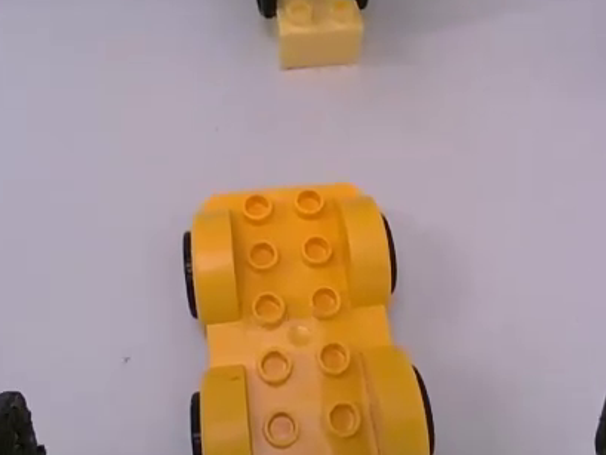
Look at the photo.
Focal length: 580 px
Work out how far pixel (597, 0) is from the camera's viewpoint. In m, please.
Depth: 0.253 meters.
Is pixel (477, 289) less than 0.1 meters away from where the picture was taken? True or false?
False
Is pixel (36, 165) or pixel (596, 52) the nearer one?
Pixel (36, 165), by the look of it.
